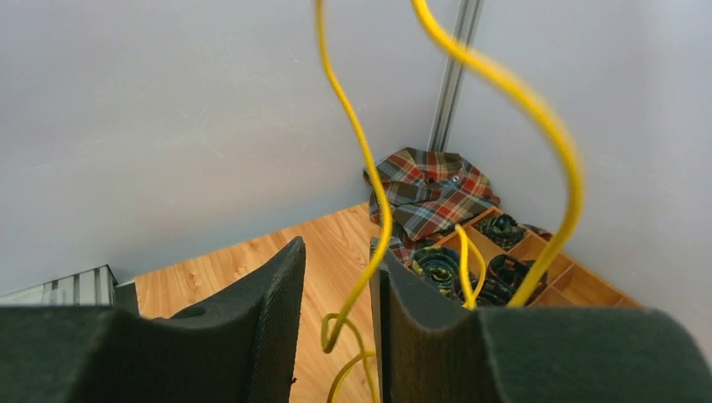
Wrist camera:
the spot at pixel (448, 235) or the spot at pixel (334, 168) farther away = The spot at pixel (334, 168).
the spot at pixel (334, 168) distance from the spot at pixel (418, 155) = 20.7 centimeters.
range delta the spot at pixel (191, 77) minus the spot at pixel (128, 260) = -12.1 centimeters.
